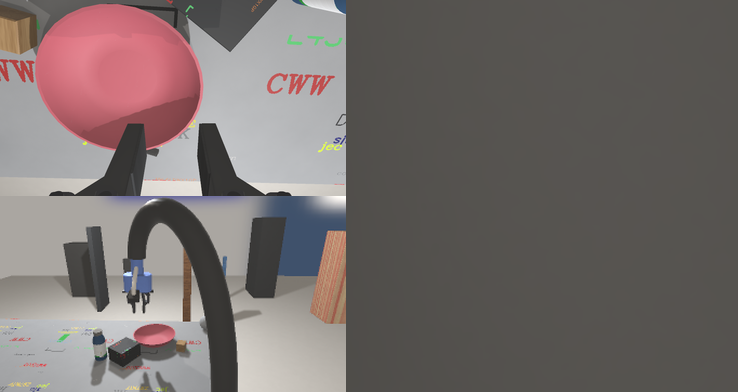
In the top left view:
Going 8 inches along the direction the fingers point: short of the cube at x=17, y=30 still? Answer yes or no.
No
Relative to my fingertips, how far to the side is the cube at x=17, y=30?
Something like 5.6 inches left.
